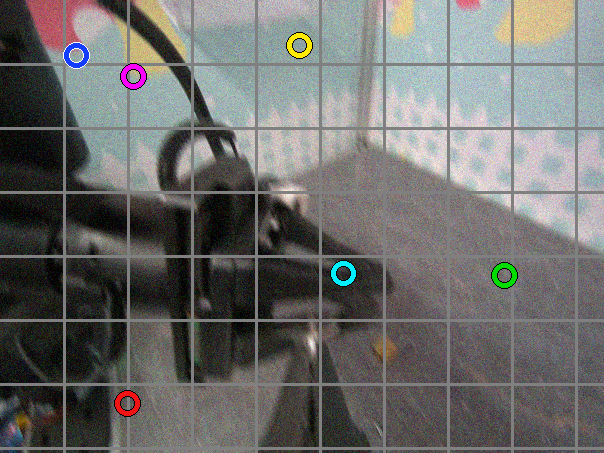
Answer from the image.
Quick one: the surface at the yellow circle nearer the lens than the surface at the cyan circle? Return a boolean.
false
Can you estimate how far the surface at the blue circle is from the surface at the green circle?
Around 75.9 cm.
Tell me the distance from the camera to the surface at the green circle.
It's about 39.8 cm away.
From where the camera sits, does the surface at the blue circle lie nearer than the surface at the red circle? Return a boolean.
false
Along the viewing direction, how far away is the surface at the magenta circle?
It's 45.9 cm away.
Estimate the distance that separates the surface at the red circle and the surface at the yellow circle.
~68.7 cm
